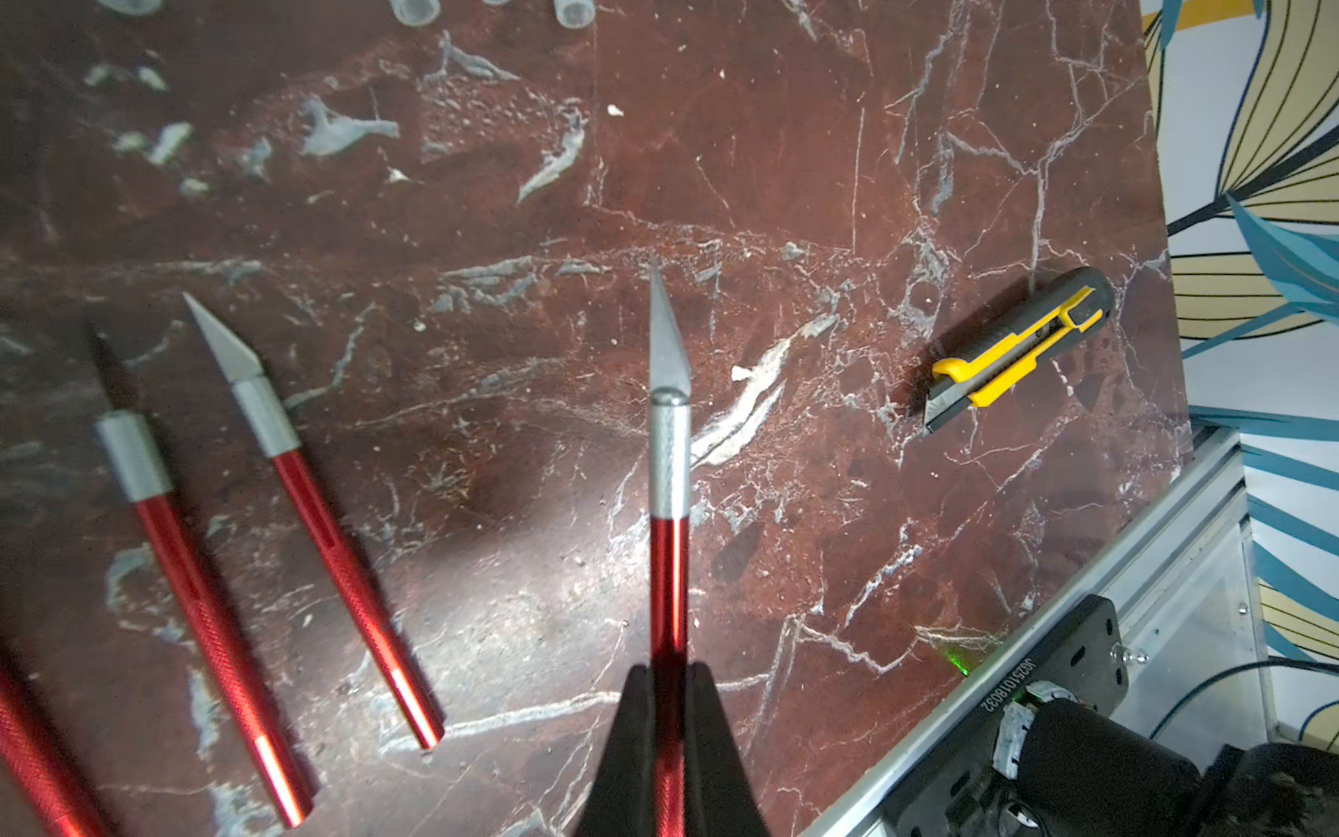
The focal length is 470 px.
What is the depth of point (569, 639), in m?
0.168
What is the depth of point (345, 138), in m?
0.135
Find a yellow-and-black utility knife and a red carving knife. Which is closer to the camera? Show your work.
Yellow-and-black utility knife: at (1067, 312), depth ≈ 24.3 cm
Red carving knife: at (234, 356), depth ≈ 12.5 cm
Compare the depths: 12.5 < 24.3
Closer: red carving knife
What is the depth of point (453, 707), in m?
0.154
